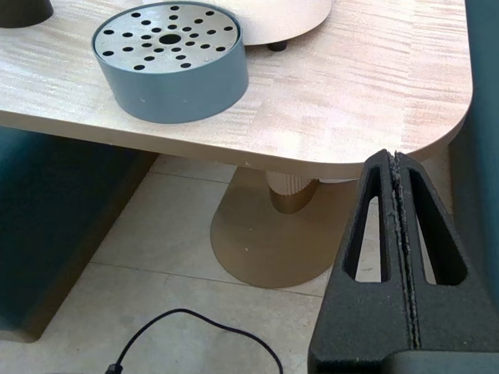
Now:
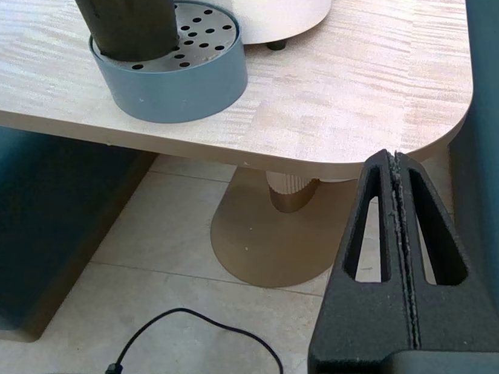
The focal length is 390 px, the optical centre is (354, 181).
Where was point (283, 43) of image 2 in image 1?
[284, 44]
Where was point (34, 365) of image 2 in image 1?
[33, 365]
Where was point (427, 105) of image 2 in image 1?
[427, 106]
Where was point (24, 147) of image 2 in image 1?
[26, 148]
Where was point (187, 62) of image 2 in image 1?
[188, 63]
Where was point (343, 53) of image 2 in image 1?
[344, 54]
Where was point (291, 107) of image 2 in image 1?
[291, 107]
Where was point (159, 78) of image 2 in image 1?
[160, 79]
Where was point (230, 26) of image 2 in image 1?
[232, 27]
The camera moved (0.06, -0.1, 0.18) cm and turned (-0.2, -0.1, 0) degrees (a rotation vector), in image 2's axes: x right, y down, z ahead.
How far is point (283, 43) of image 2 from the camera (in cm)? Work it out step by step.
In image 1: (284, 44)
Lens distortion: small
With the camera's turn undone = (284, 44) rotated by (0.2, 0.1, 0) degrees = (285, 43)
Disparity in x = 285 - 283 = 2 px, too small to triangulate
Depth by eye ≈ 41.6 cm
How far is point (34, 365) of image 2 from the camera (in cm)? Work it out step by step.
In image 1: (33, 365)
Lens distortion: small
With the camera's turn undone = (33, 365) rotated by (0.2, 0.1, 0) degrees = (35, 363)
Disparity in y = 363 - 365 = -2 px, too small to triangulate
Depth by eye ≈ 86.4 cm
